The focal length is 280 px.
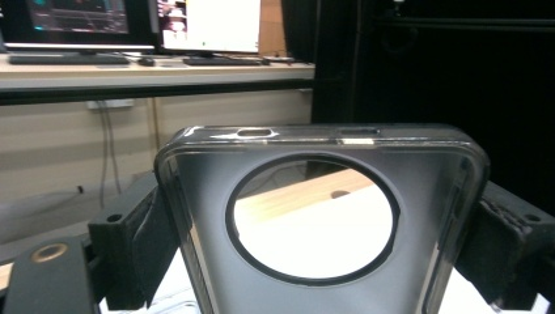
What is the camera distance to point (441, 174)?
0.216 ft

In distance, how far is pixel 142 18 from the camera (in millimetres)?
1462

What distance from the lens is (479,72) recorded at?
114.0 centimetres

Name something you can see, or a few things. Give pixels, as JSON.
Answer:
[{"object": "case", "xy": [321, 148]}]

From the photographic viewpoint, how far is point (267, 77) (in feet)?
4.284

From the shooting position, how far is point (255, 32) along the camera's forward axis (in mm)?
1825

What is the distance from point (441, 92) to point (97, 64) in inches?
62.57

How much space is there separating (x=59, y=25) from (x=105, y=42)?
0.186 m

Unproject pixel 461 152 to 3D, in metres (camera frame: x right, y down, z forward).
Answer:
(0.042, -0.001, 0.063)

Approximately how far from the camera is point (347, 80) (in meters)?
1.479

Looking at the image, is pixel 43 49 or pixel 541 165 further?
pixel 43 49

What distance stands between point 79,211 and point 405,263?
6.206ft

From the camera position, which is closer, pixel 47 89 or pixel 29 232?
pixel 47 89

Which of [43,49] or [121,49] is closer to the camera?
[43,49]

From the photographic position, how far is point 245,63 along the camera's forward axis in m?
1.664

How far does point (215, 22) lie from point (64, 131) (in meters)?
0.995

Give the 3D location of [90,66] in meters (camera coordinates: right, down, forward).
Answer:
(-0.824, -0.402, 1.250)

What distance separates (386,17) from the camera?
1.353 m
